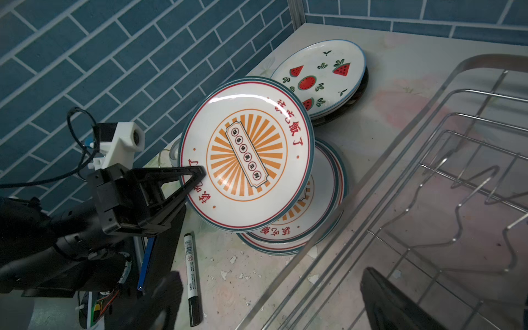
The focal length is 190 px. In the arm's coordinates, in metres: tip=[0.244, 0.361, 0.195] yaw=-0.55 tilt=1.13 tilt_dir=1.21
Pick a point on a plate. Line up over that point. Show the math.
Plate: pixel (248, 136)
Going straight down, the gripper lands at: (320, 301)
Error right in the image ~ -0.046 m
Error up in the image ~ 0.163 m
Image right, in the arm's axes = (cos(yaw), sin(yaw)) = (cos(-0.55), sin(-0.55)) = (0.853, -0.523)
Image up, in the arm's axes = (-sin(yaw), cos(yaw)) = (0.523, 0.853)
Move = error right * image right + error up * image up = -0.046 * (0.853, -0.523) + 0.163 * (0.523, 0.853) = (0.046, 0.163) m
Target = tip + move = (0.244, 0.361) + (0.046, 0.163) = (0.290, 0.524) m
Length of the move = sqrt(0.046**2 + 0.163**2) = 0.169 m
Already lined up (within 0.02 m)? 0.169 >= 0.02, so no
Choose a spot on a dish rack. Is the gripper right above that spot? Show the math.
Dish rack: pixel (433, 213)
Going straight down, the gripper lands at: (320, 301)
Error right in the image ~ 0.155 m
Error up in the image ~ 0.083 m
Image right, in the arm's axes = (cos(yaw), sin(yaw)) = (cos(-0.55), sin(-0.55)) = (0.853, -0.523)
Image up, in the arm's axes = (-sin(yaw), cos(yaw)) = (0.523, 0.853)
Move = error right * image right + error up * image up = 0.155 * (0.853, -0.523) + 0.083 * (0.523, 0.853) = (0.176, -0.010) m
Target = tip + move = (0.244, 0.361) + (0.176, -0.010) = (0.420, 0.351) m
Length of the move = sqrt(0.176**2 + (-0.010)**2) = 0.176 m
Lined up (within 0.02 m)? 0.176 >= 0.02, so no
